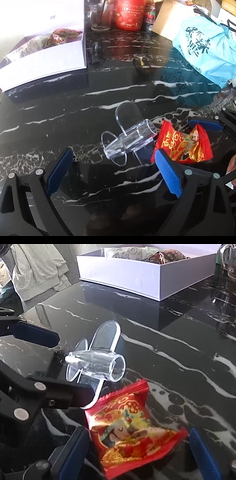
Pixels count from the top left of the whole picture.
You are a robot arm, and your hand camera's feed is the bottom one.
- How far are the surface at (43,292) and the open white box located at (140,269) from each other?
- Approximately 75.8 cm.
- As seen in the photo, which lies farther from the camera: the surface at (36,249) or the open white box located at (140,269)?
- The surface at (36,249).
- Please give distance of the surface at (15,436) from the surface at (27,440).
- Around 7.6 cm.
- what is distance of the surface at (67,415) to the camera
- I'd estimate 14.1 cm.
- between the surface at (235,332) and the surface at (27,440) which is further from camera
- The surface at (235,332) sits farther back.
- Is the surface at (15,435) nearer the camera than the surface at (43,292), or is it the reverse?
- The surface at (15,435) is nearer the lens.
